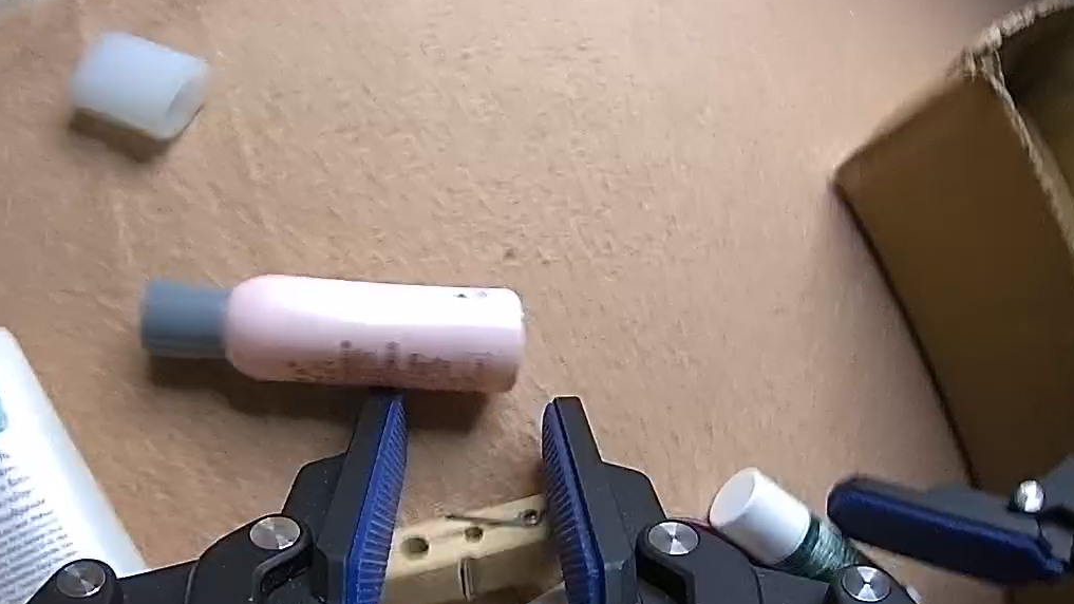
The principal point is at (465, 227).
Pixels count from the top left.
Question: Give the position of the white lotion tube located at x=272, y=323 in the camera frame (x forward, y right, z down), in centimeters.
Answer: [11.0, -3.4, 1.7]

